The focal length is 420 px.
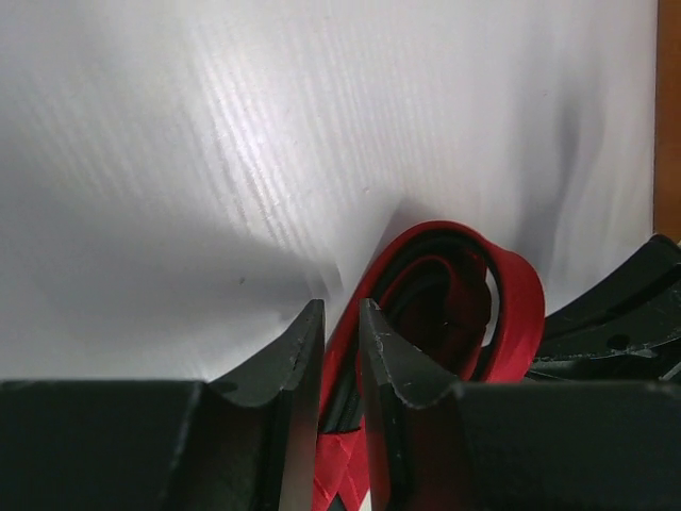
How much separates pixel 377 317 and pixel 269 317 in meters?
0.041

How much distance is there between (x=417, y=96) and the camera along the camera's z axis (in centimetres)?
15.1

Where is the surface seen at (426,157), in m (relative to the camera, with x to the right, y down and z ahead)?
(0.033, -0.038, 0.164)

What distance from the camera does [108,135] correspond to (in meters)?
0.099

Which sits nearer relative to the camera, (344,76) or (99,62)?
(99,62)

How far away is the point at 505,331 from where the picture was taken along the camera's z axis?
0.151 metres

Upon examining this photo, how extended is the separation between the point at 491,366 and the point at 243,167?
11.2 cm

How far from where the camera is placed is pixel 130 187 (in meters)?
0.105

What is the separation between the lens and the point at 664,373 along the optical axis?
0.608ft

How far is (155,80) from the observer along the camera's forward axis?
0.332 feet

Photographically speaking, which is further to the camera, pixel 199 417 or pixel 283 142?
pixel 283 142

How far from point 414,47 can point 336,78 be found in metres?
0.034

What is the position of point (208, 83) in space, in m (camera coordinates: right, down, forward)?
(-0.035, -0.044, 0.108)

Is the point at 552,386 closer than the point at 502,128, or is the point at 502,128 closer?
the point at 552,386

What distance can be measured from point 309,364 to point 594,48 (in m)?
0.223

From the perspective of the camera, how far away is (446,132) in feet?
0.549

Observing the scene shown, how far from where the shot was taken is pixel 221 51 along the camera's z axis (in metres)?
0.108

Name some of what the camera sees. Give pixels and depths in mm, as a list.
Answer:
- roll (516,309): 154 mm
